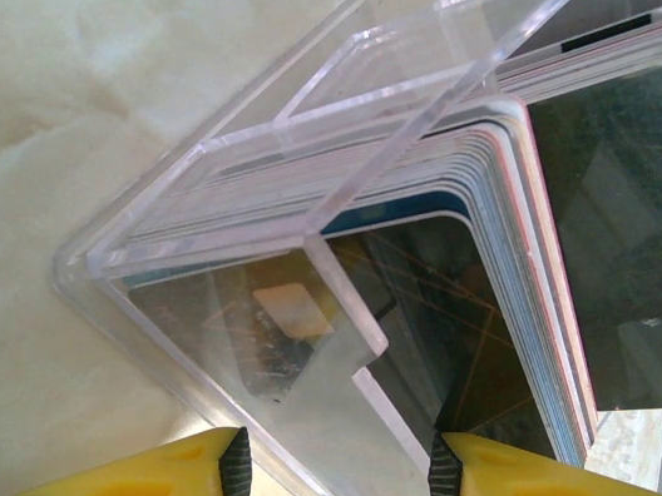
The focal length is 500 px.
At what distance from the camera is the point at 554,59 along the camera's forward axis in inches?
2.98

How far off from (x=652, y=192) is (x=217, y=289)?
2.71 inches

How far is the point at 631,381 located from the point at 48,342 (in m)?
0.115

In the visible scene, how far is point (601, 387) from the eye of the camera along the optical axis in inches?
4.18

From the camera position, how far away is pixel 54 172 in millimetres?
77

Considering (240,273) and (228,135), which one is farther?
(228,135)

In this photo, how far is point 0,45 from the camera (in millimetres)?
71

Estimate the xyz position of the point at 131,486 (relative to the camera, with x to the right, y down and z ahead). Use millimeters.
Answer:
(-29, 34, 69)

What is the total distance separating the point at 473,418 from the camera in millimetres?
82

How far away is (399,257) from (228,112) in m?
0.053

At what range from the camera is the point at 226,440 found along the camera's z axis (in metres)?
0.081

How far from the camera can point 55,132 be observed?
77 millimetres

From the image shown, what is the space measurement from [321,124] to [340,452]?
0.062m

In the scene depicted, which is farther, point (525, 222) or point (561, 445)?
point (561, 445)

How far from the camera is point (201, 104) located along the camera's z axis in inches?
3.65

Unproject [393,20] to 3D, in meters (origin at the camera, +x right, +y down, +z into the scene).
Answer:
(0.015, -0.055, 0.123)

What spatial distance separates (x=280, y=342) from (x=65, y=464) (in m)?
0.045

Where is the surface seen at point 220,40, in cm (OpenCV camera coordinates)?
(-2.1, -3.9, 9.4)

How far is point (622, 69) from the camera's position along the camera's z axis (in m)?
0.068
